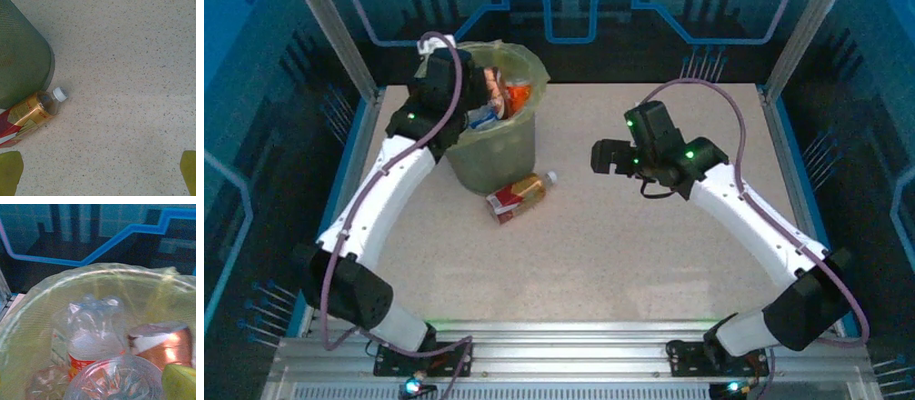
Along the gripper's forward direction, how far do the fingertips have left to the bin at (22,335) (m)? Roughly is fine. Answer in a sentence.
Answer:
To be level with the bin at (22,335), the gripper must still advance 0.10m.
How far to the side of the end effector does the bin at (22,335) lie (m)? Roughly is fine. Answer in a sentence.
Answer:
Lining my fingers up with the bin at (22,335) takes a sideways move of 0.06m left.
